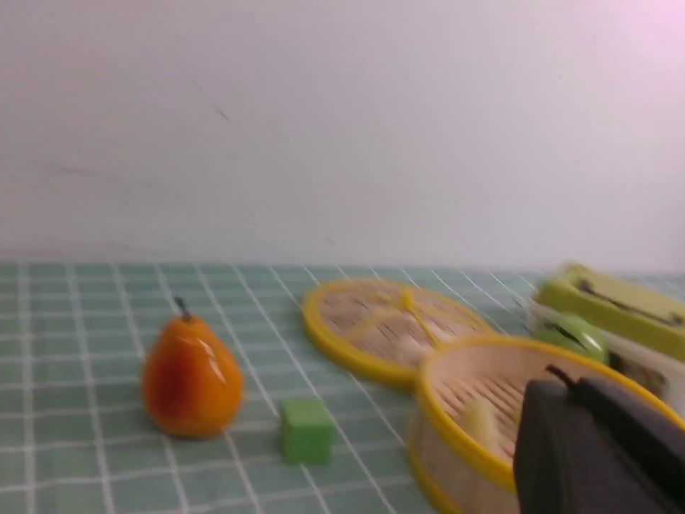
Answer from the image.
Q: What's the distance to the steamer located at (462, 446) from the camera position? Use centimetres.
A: 45.7 centimetres
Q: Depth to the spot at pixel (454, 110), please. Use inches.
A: 34.3 inches
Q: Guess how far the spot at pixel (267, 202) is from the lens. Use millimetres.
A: 835 millimetres
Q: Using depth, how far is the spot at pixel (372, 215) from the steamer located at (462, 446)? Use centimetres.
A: 48.3 centimetres
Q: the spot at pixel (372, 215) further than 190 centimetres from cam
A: no
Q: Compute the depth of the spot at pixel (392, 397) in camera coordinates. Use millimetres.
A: 624 millimetres
